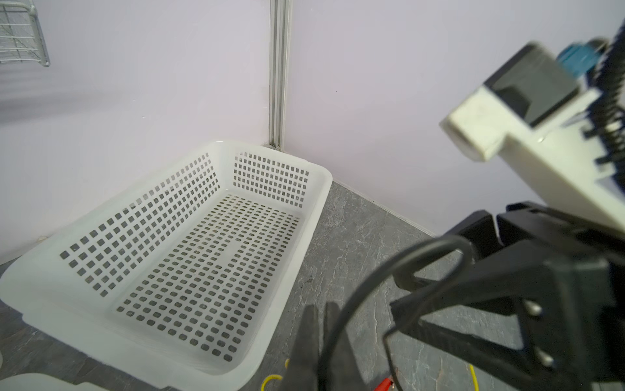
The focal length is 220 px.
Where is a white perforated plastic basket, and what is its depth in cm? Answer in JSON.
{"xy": [159, 285], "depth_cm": 31.6}
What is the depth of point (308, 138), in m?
0.664
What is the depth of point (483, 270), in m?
0.103
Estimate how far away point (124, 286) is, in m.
0.308
